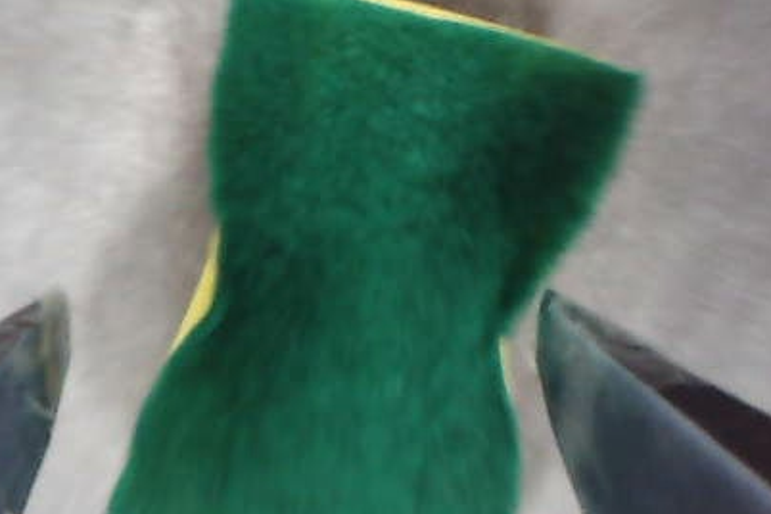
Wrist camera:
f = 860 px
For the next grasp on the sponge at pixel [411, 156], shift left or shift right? right
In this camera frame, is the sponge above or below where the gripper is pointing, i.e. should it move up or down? up
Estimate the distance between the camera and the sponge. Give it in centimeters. 14
